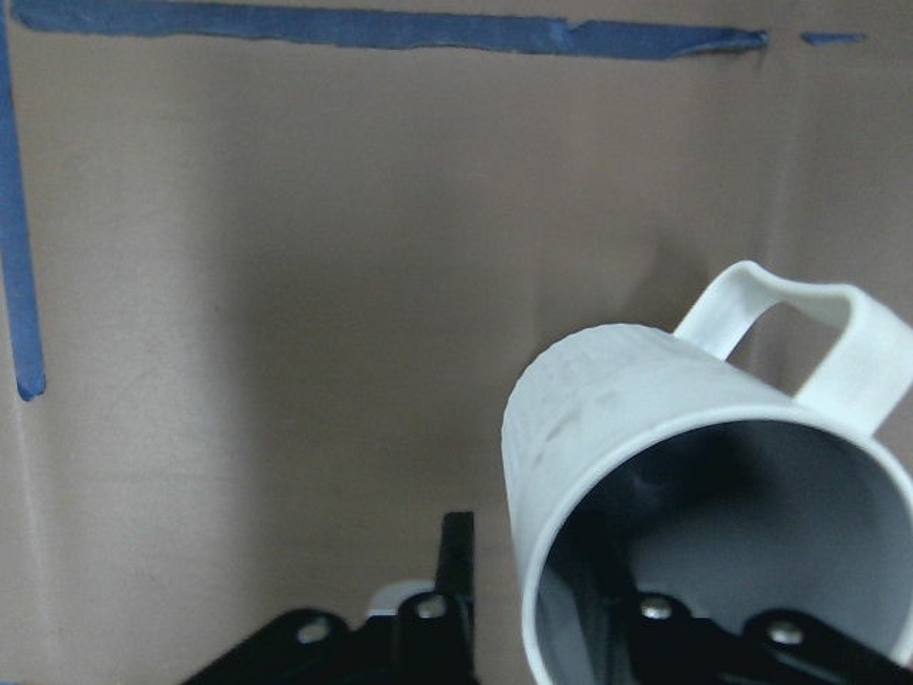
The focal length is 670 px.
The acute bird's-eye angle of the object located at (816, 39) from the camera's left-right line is 1 degree.
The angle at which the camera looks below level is 75 degrees.
